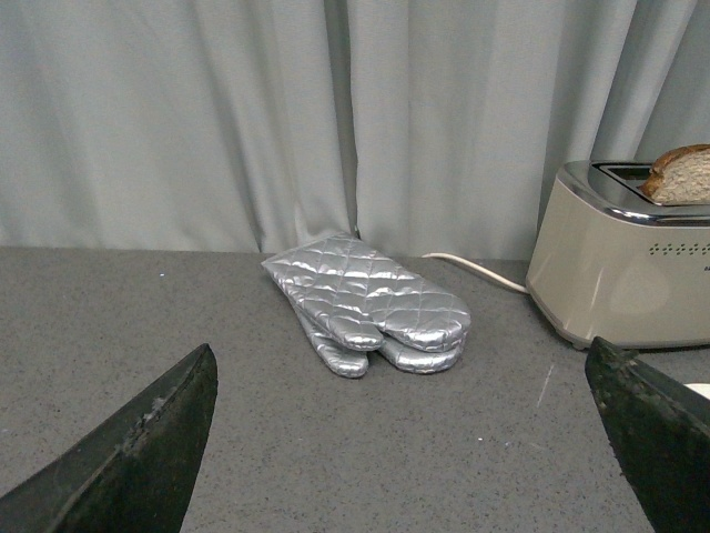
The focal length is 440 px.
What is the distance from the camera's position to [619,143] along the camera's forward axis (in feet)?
1.910

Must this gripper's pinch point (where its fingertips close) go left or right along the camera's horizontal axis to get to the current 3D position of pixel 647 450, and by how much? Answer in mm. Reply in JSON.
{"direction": "right", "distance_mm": 44}

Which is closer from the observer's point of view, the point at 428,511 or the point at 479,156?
the point at 428,511

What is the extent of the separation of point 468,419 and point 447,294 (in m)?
0.152

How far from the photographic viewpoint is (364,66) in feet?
1.714

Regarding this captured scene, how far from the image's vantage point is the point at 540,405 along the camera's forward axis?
448 mm

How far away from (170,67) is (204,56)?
0.149 feet

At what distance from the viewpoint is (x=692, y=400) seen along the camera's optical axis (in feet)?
0.248

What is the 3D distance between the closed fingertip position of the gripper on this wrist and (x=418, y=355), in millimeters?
383

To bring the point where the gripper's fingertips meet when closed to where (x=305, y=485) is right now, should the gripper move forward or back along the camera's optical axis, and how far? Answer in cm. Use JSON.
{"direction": "forward", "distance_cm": 26.7}

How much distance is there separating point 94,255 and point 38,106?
215 millimetres

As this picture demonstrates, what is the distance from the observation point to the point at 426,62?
1.774ft

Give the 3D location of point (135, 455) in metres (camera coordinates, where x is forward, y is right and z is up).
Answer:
(0.067, -0.034, -0.028)

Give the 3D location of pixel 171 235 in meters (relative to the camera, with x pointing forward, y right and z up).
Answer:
(0.675, -0.280, 0.057)

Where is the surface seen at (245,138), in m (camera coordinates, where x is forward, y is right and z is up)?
(0.595, -0.147, 0.182)

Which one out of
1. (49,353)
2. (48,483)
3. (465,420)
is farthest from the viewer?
(49,353)

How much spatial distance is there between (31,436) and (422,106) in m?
0.555

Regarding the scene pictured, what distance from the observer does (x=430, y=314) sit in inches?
19.45

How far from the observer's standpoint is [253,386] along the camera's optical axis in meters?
0.460

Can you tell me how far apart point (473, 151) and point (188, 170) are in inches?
15.51

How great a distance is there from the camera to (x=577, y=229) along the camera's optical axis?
47.4 cm

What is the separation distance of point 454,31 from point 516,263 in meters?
0.340

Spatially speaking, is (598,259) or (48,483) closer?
(48,483)

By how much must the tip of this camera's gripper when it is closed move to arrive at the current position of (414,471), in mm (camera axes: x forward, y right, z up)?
(280, 41, -153)

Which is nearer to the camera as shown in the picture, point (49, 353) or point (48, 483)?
point (48, 483)

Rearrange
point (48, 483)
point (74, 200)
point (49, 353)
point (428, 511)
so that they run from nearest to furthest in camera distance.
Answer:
1. point (48, 483)
2. point (428, 511)
3. point (49, 353)
4. point (74, 200)

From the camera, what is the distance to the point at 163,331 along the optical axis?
0.528 m
